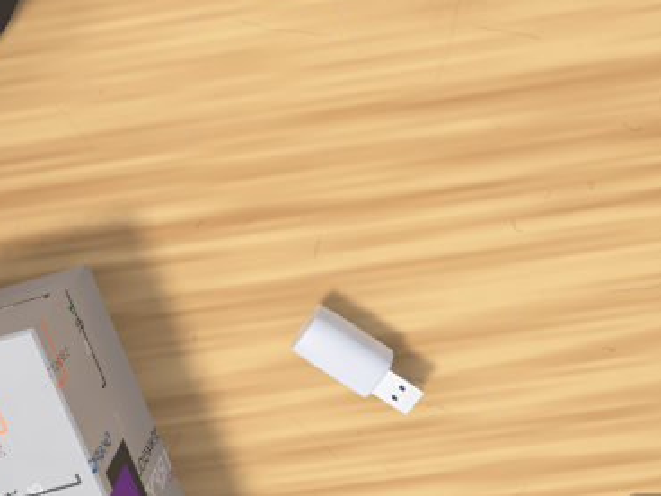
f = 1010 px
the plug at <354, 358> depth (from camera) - 265 mm
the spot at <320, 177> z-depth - 262 mm
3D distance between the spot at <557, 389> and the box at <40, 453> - 135 mm
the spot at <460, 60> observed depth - 249 mm
